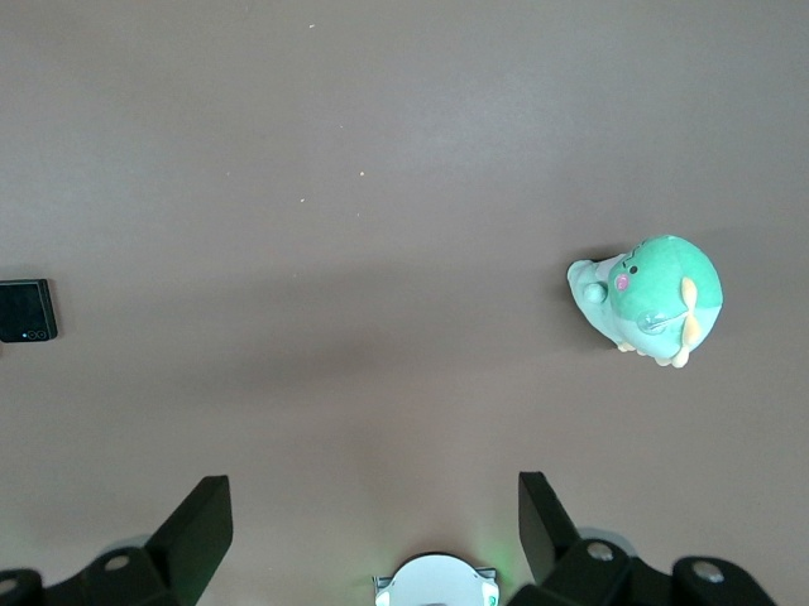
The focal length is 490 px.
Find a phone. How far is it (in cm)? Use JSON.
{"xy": [25, 311], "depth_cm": 64.1}
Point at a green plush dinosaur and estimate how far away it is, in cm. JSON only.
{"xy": [650, 298], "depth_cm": 47.0}
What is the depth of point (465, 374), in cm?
67.0
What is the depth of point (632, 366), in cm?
66.2
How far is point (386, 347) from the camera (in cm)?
66.4
